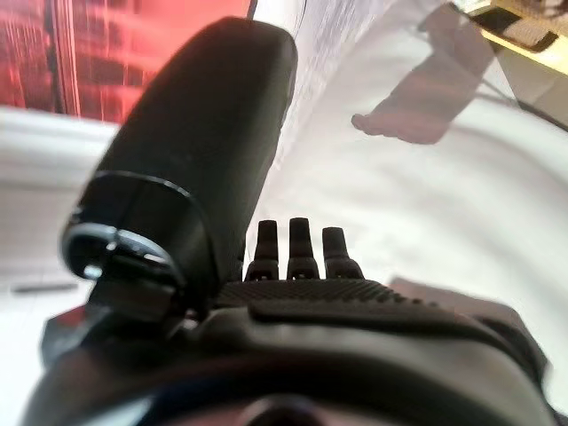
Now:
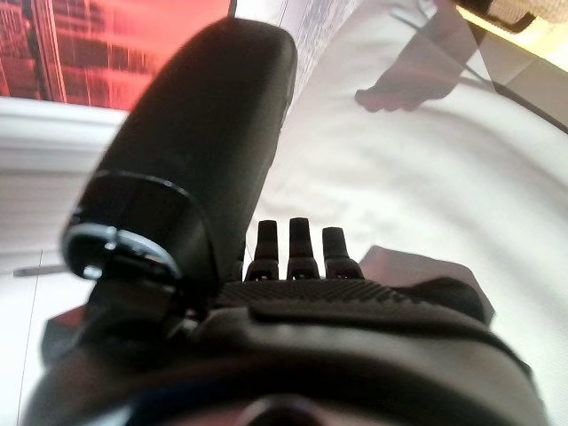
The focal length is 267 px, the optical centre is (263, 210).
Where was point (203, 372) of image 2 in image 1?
on the gripper
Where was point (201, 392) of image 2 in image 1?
on the gripper
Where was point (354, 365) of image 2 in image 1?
on the gripper
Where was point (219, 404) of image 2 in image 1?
on the gripper
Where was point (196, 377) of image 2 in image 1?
on the gripper
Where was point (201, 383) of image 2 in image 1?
on the gripper
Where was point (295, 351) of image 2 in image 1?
on the gripper
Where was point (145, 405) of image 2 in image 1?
on the gripper
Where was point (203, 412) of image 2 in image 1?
on the gripper
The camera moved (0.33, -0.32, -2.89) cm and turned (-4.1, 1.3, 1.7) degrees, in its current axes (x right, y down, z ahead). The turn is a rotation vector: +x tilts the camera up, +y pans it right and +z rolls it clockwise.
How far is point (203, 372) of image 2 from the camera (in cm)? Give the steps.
Same point in image 1: it moves with the camera, so can't triangulate
Estimated depth: about 4.6 cm
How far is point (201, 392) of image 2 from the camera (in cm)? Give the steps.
Same point in image 1: it moves with the camera, so can't triangulate
Estimated depth: about 4.5 cm
